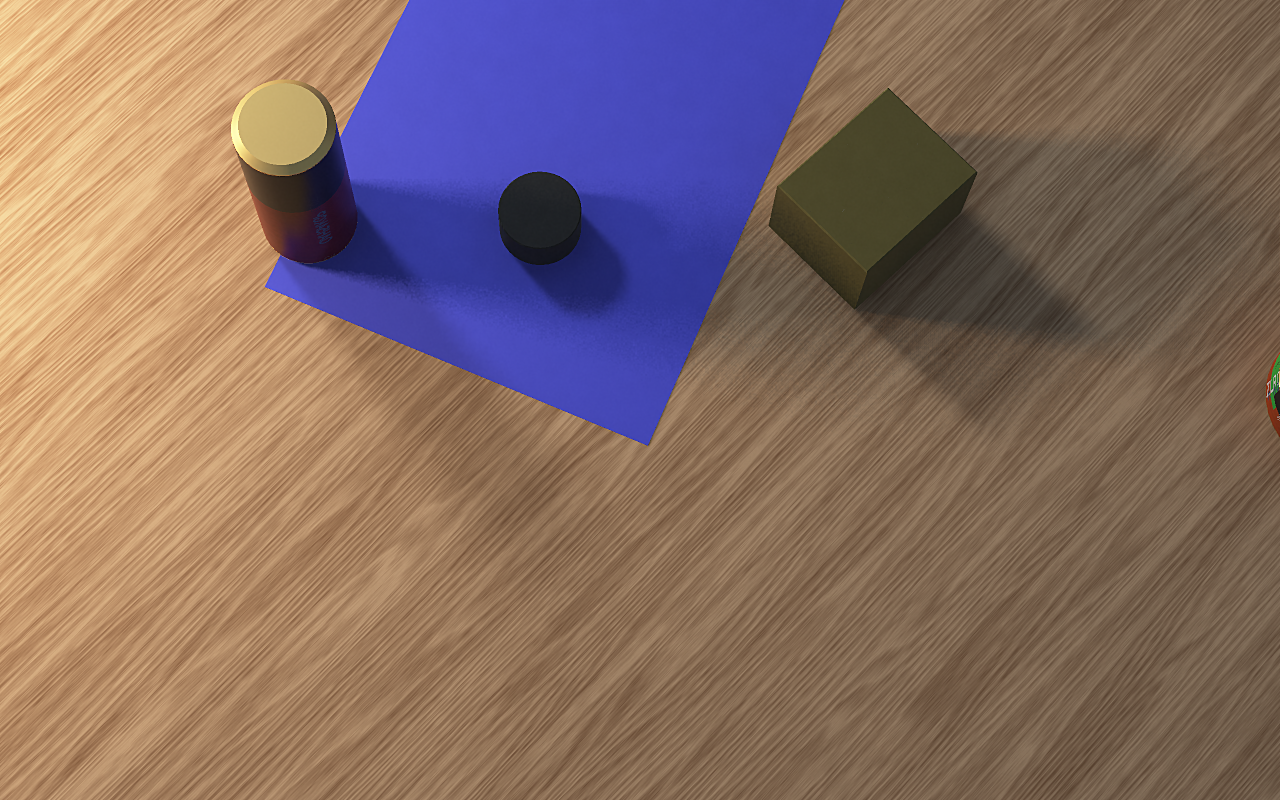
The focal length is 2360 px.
sensor-to-box located at (871, 198) distance (cm): 127
est. distance the can located at (295, 170) to the cylinder located at (540, 218) (cm): 16
distance from the box located at (871, 198) to pixel (526, 203) (cm): 19
